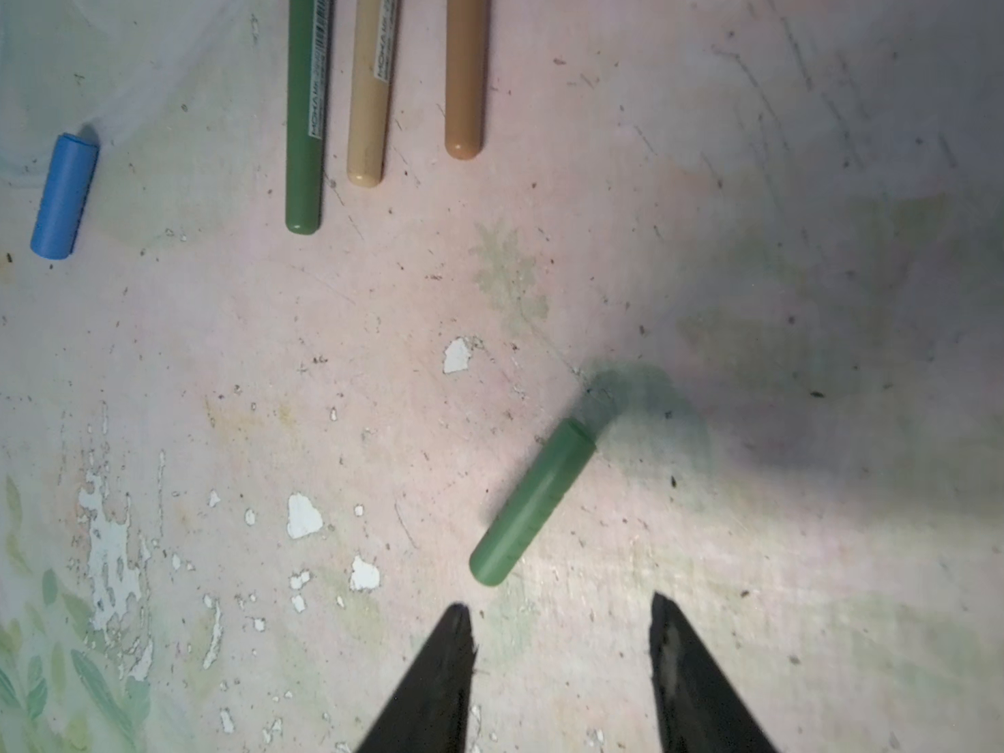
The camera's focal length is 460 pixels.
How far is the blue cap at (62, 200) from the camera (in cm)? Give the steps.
Real size ≈ 5.7 cm
Opposite edges: (47, 259), (79, 138)
Size in pixels = √((79 - 47)² + (259 - 138)²) = 125 px
Distance = focal length · real size / size in pixels = 460 · 5.7 / 125 = 21.0 cm
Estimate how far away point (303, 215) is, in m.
0.161
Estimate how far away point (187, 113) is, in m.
0.185
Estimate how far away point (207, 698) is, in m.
0.231
